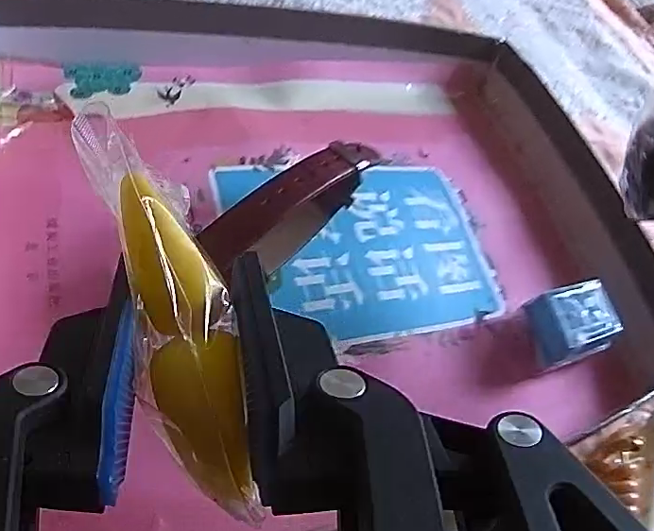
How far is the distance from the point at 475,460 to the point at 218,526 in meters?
0.109

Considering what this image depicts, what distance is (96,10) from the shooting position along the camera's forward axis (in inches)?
8.93

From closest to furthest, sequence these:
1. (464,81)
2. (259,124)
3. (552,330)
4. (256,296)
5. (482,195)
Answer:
(256,296) < (552,330) < (259,124) < (482,195) < (464,81)

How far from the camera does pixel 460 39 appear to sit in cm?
32.3

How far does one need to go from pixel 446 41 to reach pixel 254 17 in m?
0.122

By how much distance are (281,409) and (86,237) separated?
0.144 m

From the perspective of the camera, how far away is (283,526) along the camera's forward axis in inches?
6.64

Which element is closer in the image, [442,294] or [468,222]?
[442,294]

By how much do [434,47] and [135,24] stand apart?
17.3 centimetres

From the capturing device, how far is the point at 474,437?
0.083m

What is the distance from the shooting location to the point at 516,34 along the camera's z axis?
0.429 metres

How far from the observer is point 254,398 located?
83 millimetres

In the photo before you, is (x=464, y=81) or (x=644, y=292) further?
(x=464, y=81)

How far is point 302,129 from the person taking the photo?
0.896ft

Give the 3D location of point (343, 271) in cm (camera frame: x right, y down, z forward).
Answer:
(0.7, 0.3, 23.2)

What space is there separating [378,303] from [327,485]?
0.157m

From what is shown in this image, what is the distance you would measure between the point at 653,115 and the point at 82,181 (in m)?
0.209

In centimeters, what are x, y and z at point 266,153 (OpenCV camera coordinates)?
(-2.7, -4.9, 25.3)

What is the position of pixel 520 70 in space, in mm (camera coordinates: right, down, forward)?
(123, -111, 330)

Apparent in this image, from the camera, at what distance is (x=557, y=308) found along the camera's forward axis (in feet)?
0.769

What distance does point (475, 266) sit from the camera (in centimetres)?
26.4

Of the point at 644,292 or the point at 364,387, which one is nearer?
the point at 364,387

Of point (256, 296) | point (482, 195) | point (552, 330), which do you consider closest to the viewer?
point (256, 296)
